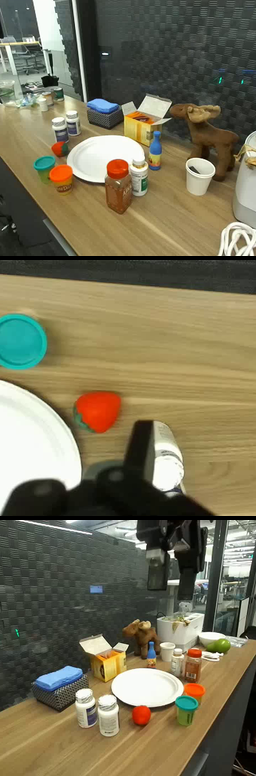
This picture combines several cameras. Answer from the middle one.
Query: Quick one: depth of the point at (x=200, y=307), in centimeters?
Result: 43.9
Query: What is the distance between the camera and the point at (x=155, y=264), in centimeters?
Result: 145.2
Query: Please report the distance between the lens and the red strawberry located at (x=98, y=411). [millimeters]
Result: 426
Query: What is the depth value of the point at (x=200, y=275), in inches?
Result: 58.0
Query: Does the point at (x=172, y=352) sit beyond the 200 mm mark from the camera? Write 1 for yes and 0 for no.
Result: 1
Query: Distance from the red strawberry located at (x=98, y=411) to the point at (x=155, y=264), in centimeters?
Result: 113.5
